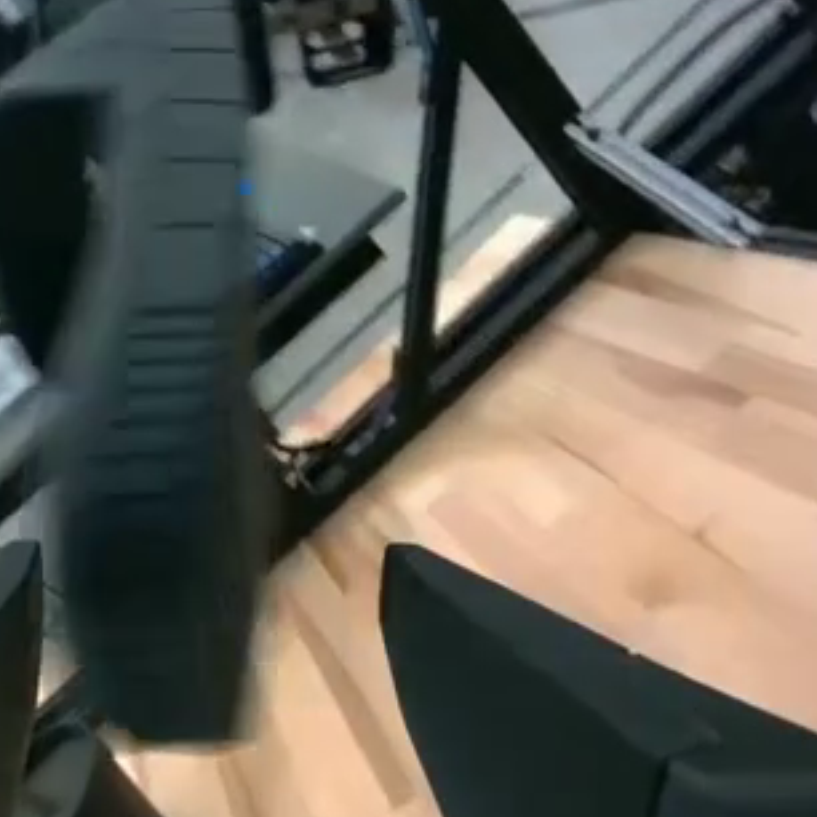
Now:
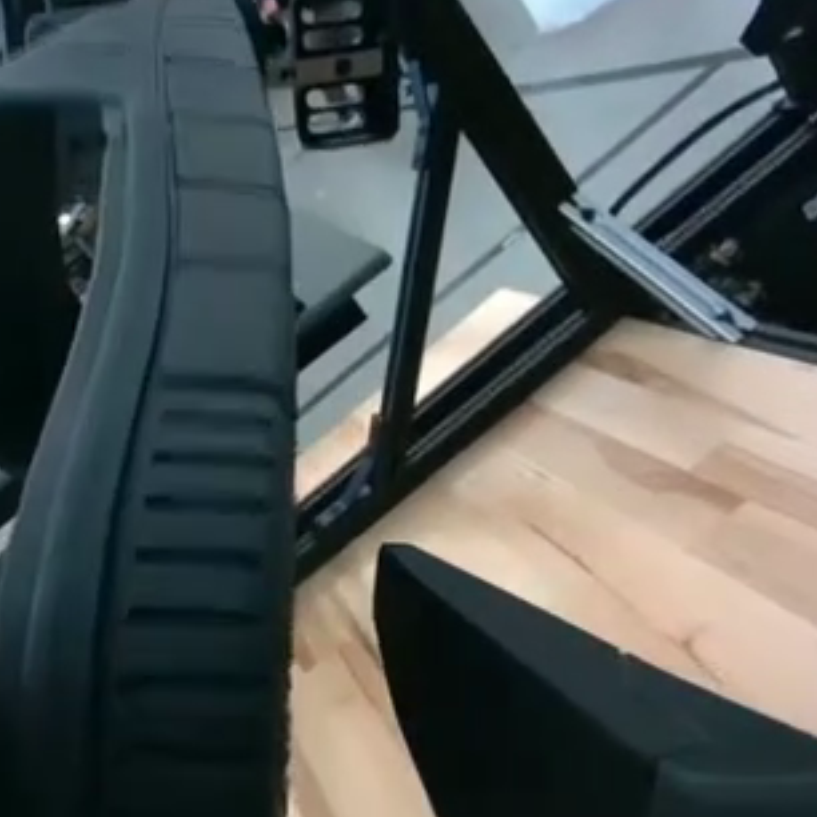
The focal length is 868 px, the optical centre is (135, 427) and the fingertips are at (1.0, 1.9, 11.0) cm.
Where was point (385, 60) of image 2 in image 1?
out of view
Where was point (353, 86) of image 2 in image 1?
[354, 25]
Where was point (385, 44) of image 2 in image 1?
out of view
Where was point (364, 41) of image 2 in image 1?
out of view
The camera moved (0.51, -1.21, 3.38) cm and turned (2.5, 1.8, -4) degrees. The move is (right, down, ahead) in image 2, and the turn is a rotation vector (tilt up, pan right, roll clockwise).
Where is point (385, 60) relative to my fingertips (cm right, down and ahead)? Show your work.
Match in image 1: out of view, so can't triangulate
Depth: about 30.9 cm
Right of the camera: about 9.0 cm
Down from the camera: about -13.2 cm
Offset = (right, down, depth) - fingertips = (9.0, -13.2, 30.9) - (1.0, 1.9, 11.0) = (8.0, -15.1, 19.9) cm
Between the fingers? no
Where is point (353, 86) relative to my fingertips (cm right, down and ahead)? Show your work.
Match in image 1: (354, 25)
Lens distortion: small
Without the rotation = (354, 25) rotated by (-2.5, -1.8, 4) degrees = (347, 88)
Shift in x = 347 - 353 = -6 px, too small to triangulate
Depth: about 31.1 cm
Right of the camera = (x - centre x) * depth / focal length = (353 - 135) * 31.1 / 868 = 7.8 cm
Down from the camera = (y - centre y) * depth / focal length = (86 - 427) * 31.1 / 868 = -12.2 cm
Offset = (right, down, depth) - fingertips = (7.8, -12.2, 31.1) - (1.0, 1.9, 11.0) = (6.8, -14.1, 20.1) cm
Between the fingers? no
